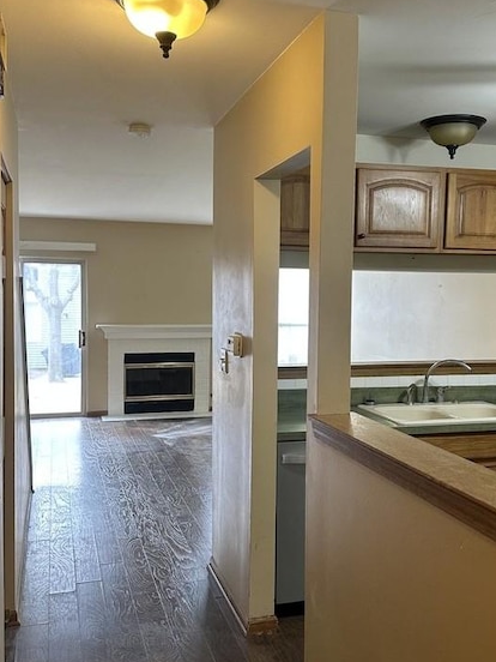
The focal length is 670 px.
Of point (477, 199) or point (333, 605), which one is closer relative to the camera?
point (333, 605)

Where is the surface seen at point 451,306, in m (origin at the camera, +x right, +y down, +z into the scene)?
(1.20, -0.15, 3.91)

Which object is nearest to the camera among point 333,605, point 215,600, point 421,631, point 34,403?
point 421,631

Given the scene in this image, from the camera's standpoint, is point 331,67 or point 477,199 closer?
point 331,67

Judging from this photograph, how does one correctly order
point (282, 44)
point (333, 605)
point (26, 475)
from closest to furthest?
point (333, 605)
point (282, 44)
point (26, 475)

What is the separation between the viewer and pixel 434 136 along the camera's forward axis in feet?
11.1

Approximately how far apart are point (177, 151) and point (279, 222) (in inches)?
58.4

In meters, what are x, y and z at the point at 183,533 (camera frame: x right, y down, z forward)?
(-0.41, 1.29, 4.30)

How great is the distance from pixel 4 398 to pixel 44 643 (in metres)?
1.08

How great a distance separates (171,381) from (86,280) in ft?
5.41

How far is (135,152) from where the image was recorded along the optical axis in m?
4.28

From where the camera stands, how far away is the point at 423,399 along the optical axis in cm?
375

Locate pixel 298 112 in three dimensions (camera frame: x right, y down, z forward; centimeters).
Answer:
(18, -79, 242)

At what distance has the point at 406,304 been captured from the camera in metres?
3.84

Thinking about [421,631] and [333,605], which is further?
[333,605]

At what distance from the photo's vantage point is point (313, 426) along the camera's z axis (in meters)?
2.26

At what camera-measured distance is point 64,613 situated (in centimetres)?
324

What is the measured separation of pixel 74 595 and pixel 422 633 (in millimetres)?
2372

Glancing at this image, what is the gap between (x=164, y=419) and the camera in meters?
8.28

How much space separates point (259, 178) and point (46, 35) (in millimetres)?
970

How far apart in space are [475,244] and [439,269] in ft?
1.41

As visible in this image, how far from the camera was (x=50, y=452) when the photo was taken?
6529 mm

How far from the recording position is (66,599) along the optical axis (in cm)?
340
